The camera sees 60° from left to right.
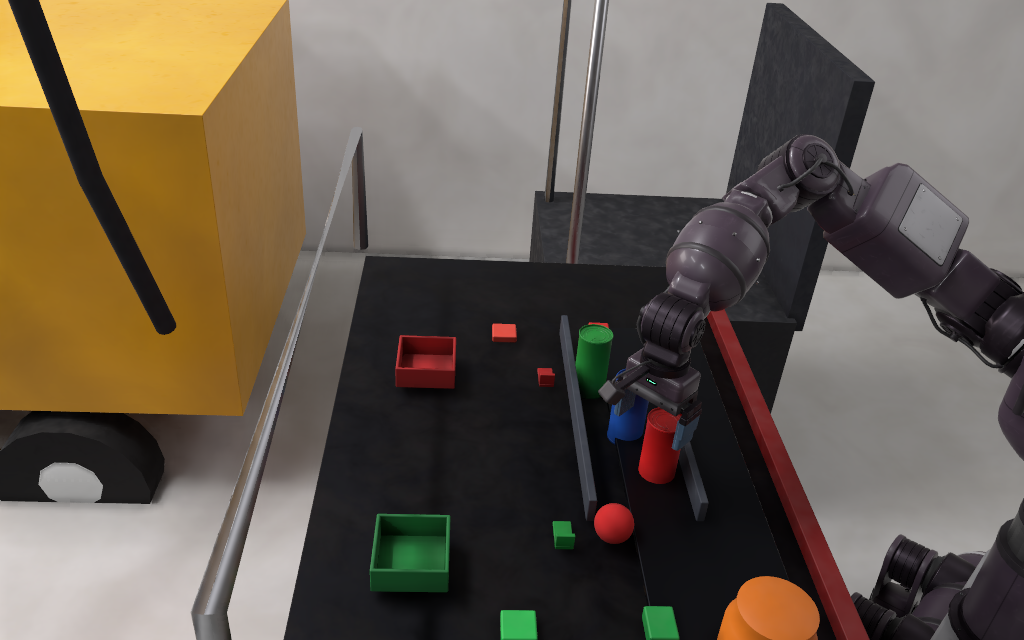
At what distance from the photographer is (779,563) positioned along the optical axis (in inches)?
47.62

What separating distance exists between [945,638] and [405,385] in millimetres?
1097

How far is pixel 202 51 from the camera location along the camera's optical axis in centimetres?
237.3

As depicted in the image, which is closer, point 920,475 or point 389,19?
point 920,475

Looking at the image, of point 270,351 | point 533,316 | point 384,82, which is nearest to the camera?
point 533,316

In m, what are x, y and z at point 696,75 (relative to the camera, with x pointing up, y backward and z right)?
(0.977, -3.507, 0.737)

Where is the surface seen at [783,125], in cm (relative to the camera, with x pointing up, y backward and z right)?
(52.4, -236.4, 73.1)

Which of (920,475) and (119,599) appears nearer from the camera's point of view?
(119,599)

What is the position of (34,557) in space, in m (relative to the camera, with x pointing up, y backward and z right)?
(-0.645, -2.385, -1.297)

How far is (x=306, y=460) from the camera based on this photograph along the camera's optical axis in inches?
108.98

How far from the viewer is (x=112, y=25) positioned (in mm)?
2521

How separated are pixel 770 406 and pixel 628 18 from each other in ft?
5.613

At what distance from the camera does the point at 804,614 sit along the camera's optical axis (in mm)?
1029

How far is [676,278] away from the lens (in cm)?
120.9

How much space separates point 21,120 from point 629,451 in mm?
1567

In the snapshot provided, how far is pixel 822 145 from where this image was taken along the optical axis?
1.309m

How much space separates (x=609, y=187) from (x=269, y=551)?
82.49 inches

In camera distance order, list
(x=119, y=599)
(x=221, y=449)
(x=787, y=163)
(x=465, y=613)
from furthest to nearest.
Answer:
(x=221, y=449) → (x=119, y=599) → (x=787, y=163) → (x=465, y=613)

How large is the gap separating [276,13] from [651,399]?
205.4 cm

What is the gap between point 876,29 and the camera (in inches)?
135.09

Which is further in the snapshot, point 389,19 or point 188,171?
point 389,19

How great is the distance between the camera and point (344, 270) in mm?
3760

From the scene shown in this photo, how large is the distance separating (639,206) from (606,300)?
3.549ft
